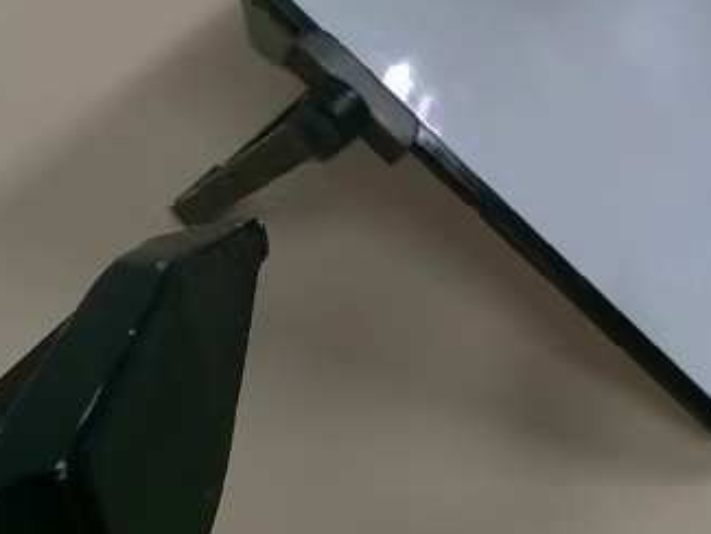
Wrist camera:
The spot at (615, 62) and the small black knob at (294, 143): distance? Round it. Tell me briefly.
roughly 0.09 metres
Depth check: which is nearer the camera, the spot at (681, 454) or the spot at (184, 502)? Tell me briefly.
The spot at (184, 502), I think.
Looking at this photo, what's the depth of the spot at (600, 134)? Round it. Tell me briefly.
Roughly 0.21 metres.
closer one? the spot at (348, 68) / the spot at (615, 62)
Answer in a sentence.
The closer one is the spot at (348, 68).
